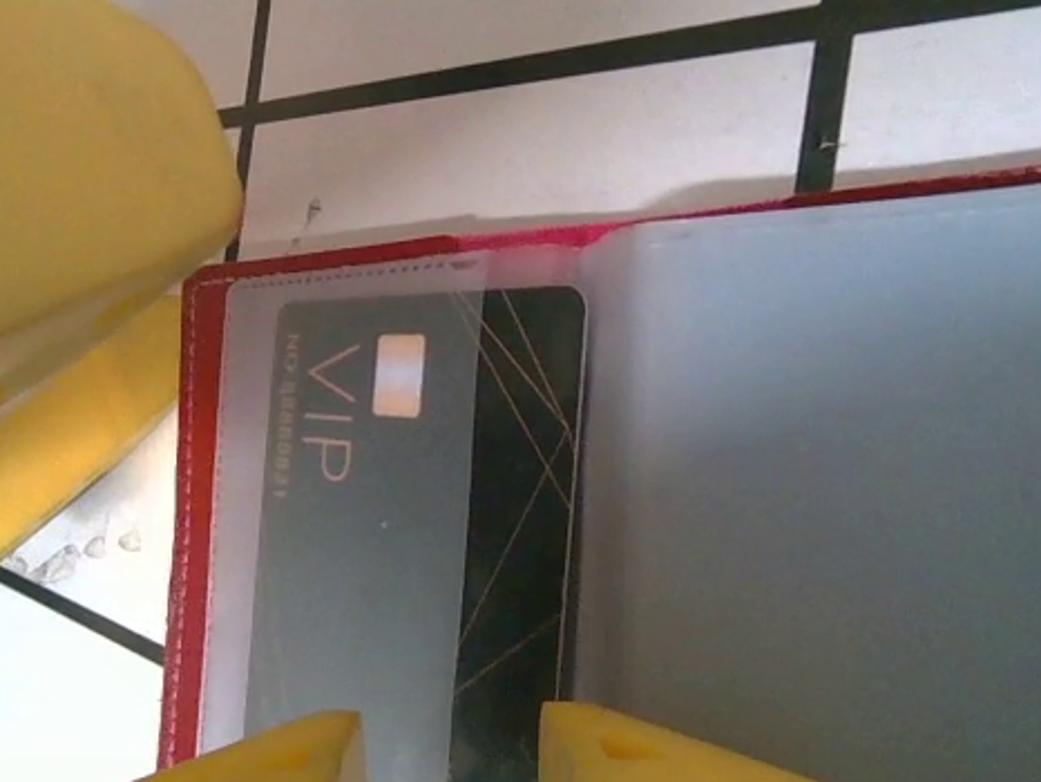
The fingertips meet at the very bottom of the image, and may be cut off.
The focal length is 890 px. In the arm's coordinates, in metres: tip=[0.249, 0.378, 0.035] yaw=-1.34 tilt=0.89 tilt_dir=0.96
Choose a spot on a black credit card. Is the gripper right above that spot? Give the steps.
Black credit card: at (414, 604)
Going straight down, the gripper lands at: (522, 735)
Offset right in the picture ≈ -0.015 m
Offset up in the picture ≈ 0.015 m
Picture right, in the arm's axes = (cos(yaw), sin(yaw)) = (cos(-1.34), sin(-1.34)) = (0.229, -0.973)
Picture up, in the arm's axes = (-sin(yaw), cos(yaw)) = (0.973, 0.229)
Move = offset right * picture right + offset up * picture up = -0.015 * (0.229, -0.973) + 0.015 * (0.973, 0.229) = (0.011, 0.018) m
Target = tip + move = (0.249, 0.378) + (0.011, 0.018) = (0.260, 0.396) m
Distance to move = sqrt(0.011^2 + 0.018^2) = 0.021 m
Lined up (within 0.02 m)? 0.021 >= 0.02, so no
